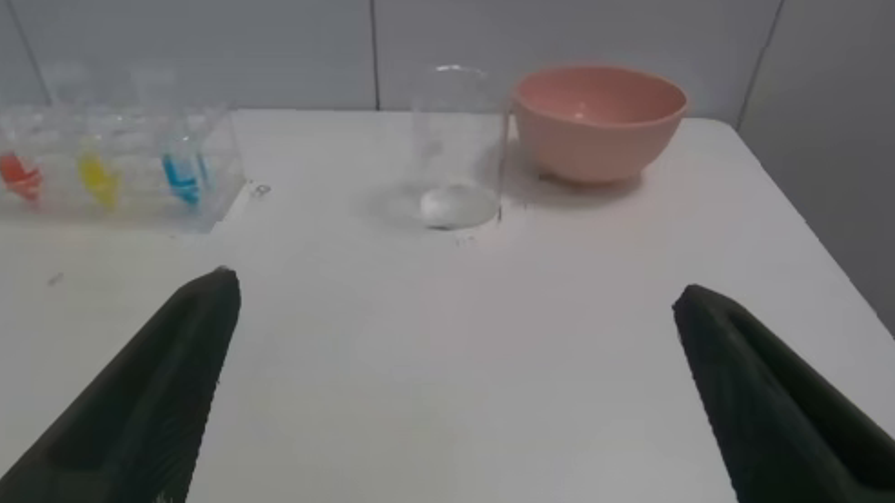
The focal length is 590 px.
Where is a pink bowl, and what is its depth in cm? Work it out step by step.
Pixel: (590, 142)
Endpoints: (518, 125), (678, 125)
Apparent size = 678 - 518 = 160 px
Real size ≈ 12.6 cm
Distance from the camera = focal length × real size / apparent size = 590 × 12.6 / 160 = 46.5 cm
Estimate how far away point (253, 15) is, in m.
0.621
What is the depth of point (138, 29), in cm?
64.3
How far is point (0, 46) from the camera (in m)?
0.670
